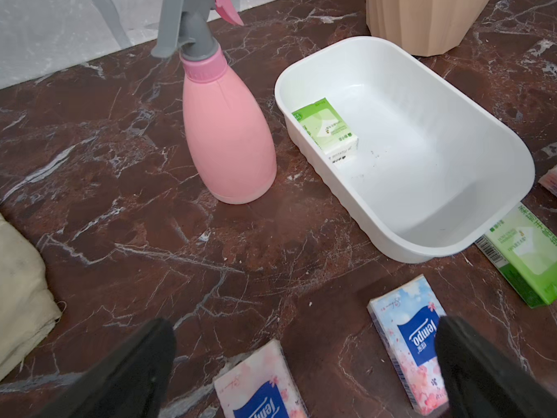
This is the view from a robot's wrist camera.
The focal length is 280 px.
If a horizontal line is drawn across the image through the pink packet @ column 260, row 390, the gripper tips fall above it.
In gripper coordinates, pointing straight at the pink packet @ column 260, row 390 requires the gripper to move down.
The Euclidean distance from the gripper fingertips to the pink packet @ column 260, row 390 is 138 millimetres.
